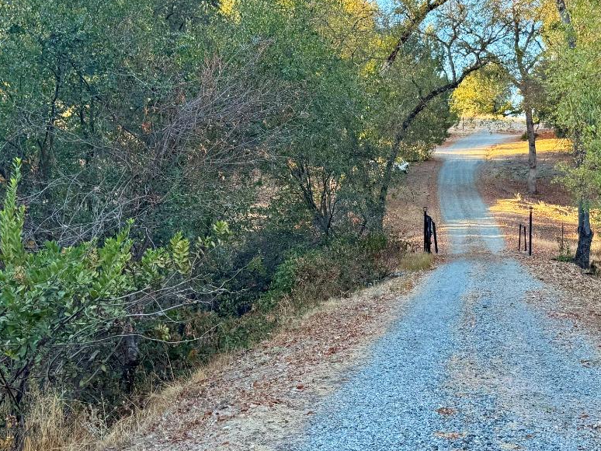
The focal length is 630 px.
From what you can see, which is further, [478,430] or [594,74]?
[594,74]

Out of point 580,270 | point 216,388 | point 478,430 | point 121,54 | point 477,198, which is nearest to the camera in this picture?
point 478,430

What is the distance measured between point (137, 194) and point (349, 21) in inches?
413

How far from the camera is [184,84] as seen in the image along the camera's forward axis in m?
11.0

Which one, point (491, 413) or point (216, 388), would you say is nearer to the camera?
point (491, 413)

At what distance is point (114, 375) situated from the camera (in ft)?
33.0

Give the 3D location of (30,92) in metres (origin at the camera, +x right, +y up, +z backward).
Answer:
(-3.99, 2.02, -10.27)

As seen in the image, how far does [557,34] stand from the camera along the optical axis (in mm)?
13507

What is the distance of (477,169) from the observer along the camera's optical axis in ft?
143

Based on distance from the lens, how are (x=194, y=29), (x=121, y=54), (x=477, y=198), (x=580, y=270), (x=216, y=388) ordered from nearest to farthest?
(x=216, y=388)
(x=121, y=54)
(x=194, y=29)
(x=580, y=270)
(x=477, y=198)

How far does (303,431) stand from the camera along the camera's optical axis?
632cm

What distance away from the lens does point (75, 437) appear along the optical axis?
7.11 metres

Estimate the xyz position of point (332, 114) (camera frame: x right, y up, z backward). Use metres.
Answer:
(0.78, 2.57, -14.64)

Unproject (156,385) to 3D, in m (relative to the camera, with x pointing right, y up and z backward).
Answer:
(-2.09, -2.38, -10.02)

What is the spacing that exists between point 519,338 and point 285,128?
631cm

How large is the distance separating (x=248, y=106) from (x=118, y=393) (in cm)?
528

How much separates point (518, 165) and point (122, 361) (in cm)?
3598

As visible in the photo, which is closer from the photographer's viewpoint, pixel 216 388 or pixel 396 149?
pixel 216 388

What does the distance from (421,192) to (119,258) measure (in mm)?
32165

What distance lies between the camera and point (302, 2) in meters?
14.9

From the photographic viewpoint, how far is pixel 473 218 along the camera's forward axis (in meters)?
30.4

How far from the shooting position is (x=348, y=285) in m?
15.4

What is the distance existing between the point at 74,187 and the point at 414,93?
13.1 meters
